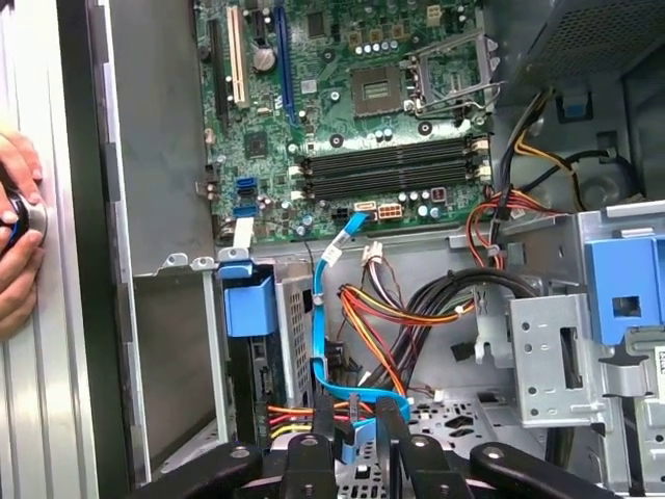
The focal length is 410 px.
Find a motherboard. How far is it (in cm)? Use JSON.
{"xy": [347, 106], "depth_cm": 35.1}
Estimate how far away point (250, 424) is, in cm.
22.2
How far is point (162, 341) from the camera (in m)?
0.280
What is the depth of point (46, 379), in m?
0.420
